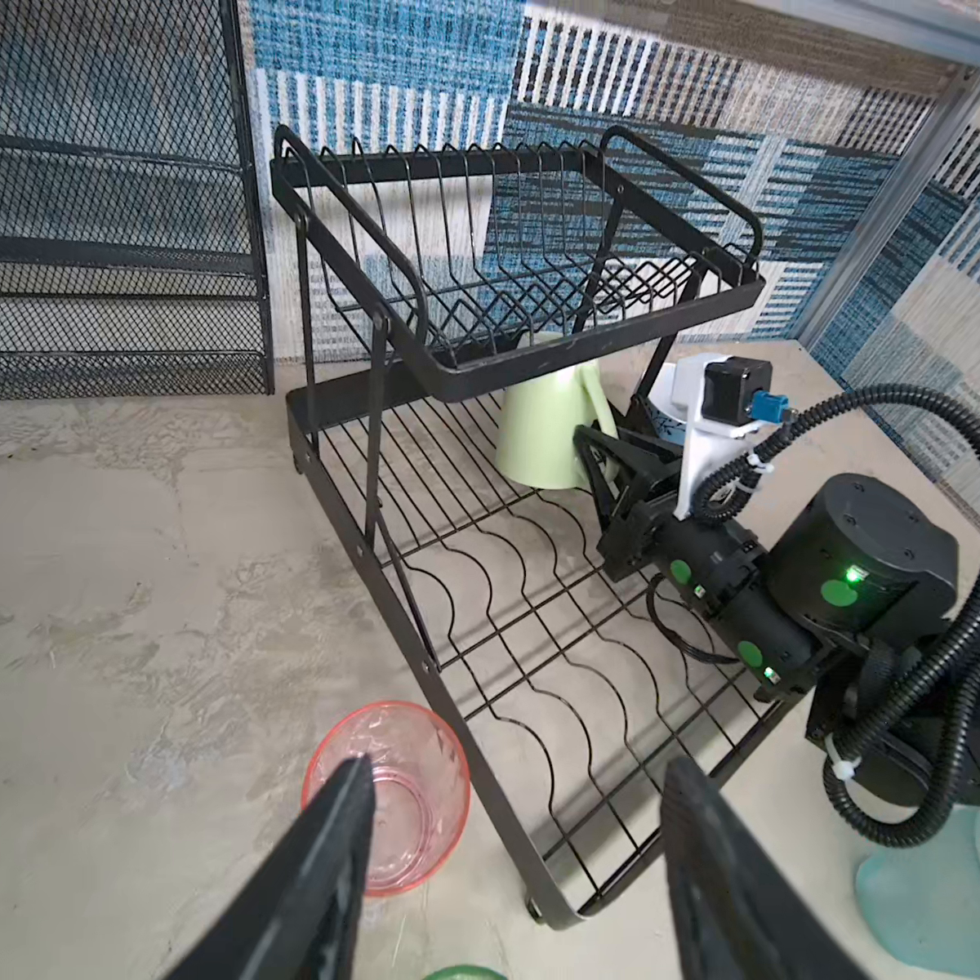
How far away from the viewer does the translucent pink tumbler near 415,790 sit, in cm? Format: JSON
Answer:
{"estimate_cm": 36}
how much do we translate the arm in the plane normal to the approach direction to target the translucent pink tumbler near 415,790
(Unit: cm) Format: JSON Positive means right and up.
Answer:
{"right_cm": -7, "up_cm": -25}
